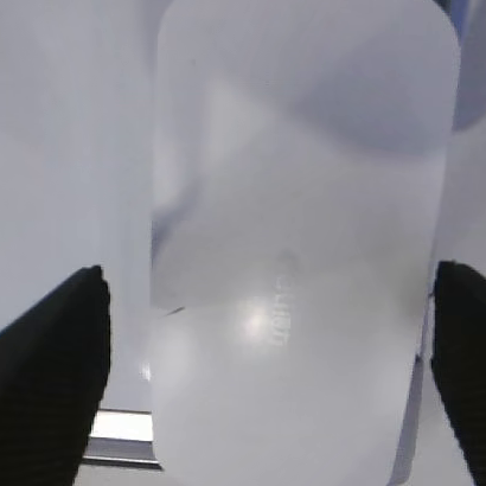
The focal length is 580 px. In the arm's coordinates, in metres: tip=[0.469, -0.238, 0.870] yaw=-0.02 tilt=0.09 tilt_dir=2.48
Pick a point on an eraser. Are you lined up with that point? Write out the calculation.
Eraser: at (302, 154)
Going straight down, the gripper lands at: (270, 280)
Offset right in the picture ~ 0.006 m
Offset up in the picture ~ 0.028 m
Picture right, in the arm's axes = (cos(yaw), sin(yaw)) = (cos(-0.02), sin(-0.02)) = (1.000, -0.020)
Picture up, in the arm's axes = (-sin(yaw), cos(yaw)) = (0.020, 1.000)
Move = offset right * picture right + offset up * picture up = 0.006 * (1.000, -0.020) + 0.028 * (0.020, 1.000) = (0.007, 0.028) m
Goal = tip + move = (0.469, -0.238) + (0.007, 0.028) = (0.476, -0.210) m
Distance to move = sqrt(0.007**2 + 0.028**2) = 0.029 m
Lined up (within 0.02 m)? 0.029 >= 0.02, so no
